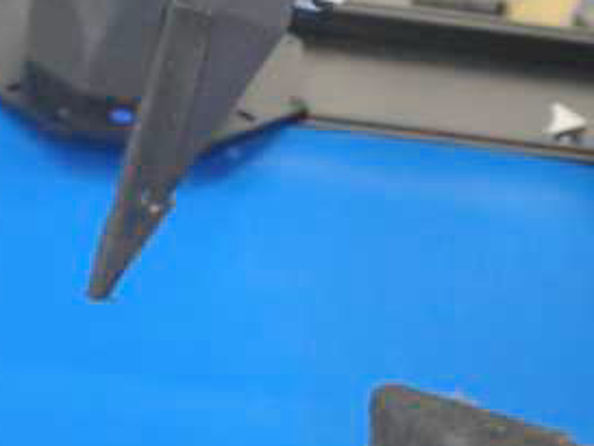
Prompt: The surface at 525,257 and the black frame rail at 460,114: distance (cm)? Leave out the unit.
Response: 13.2

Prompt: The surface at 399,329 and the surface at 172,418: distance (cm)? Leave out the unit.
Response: 13.4

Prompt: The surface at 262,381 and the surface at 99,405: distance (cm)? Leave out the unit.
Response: 7.6

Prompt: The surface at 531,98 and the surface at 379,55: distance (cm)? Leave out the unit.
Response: 9.6

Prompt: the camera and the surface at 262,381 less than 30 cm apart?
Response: No

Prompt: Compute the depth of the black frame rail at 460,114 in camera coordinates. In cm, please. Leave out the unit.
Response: 84.5

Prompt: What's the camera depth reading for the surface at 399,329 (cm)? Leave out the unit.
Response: 67.0

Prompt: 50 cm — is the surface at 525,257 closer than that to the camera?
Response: No

